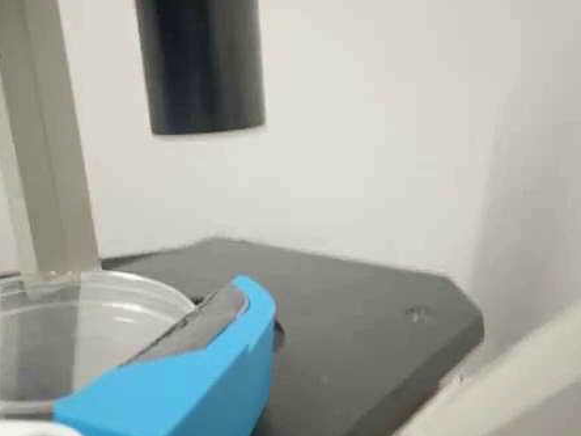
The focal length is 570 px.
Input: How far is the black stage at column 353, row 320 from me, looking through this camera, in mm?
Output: 231 millimeters
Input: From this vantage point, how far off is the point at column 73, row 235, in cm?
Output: 33.3 centimeters
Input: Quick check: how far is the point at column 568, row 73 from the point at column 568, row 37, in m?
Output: 0.022 meters
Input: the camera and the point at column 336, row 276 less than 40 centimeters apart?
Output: yes
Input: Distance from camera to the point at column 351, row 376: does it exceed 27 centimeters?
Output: no
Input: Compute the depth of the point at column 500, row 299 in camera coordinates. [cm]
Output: 42.1 centimeters
